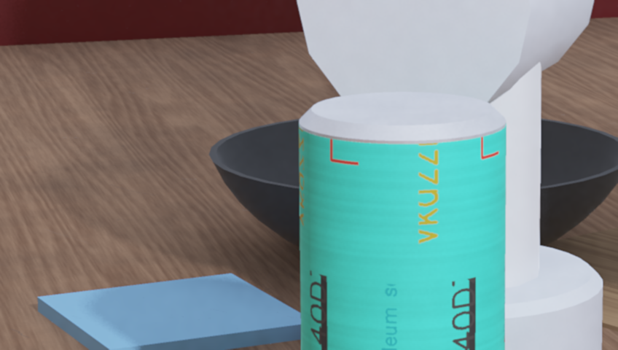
the tile at x=174, y=316 further than 64 cm from cam
A: No B: Yes
B
Seen from the camera, which is farther off, the spot at pixel x=316, y=87 or the spot at pixel x=315, y=325?
A: the spot at pixel x=316, y=87 B: the spot at pixel x=315, y=325
A
What's the camera's distance to the spot at pixel x=278, y=51?
A: 526 cm B: 165 cm C: 938 cm D: 295 cm
B
distance camera the spot at pixel x=567, y=275
A: 293 cm B: 92 cm C: 164 cm
B
Camera-to-spot at pixel x=384, y=30 range?
A: 87 cm B: 53 cm
A
distance camera the spot at pixel x=612, y=129
A: 138 cm B: 73 cm
A
how far away is the spot at pixel x=526, y=46 from the camera in this shot
A: 86 cm B: 59 cm C: 40 cm
A
